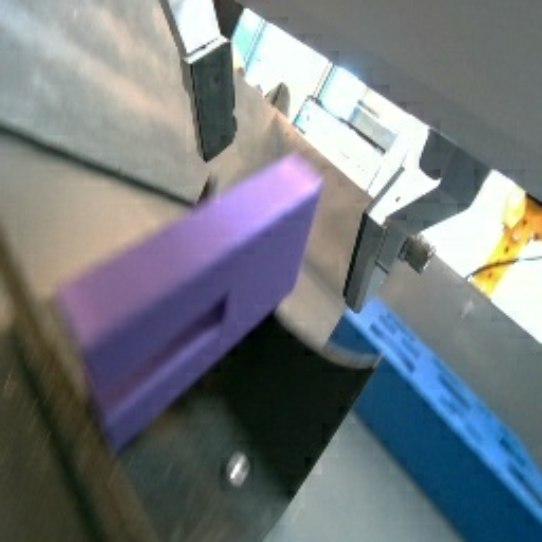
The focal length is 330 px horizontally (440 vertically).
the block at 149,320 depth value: 0.10 m
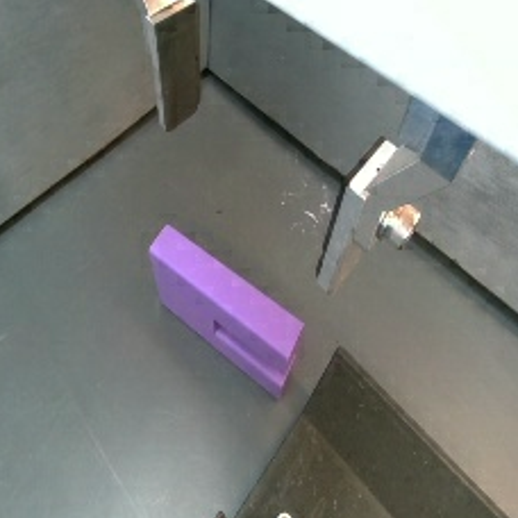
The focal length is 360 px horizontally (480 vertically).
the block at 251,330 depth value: 0.20 m
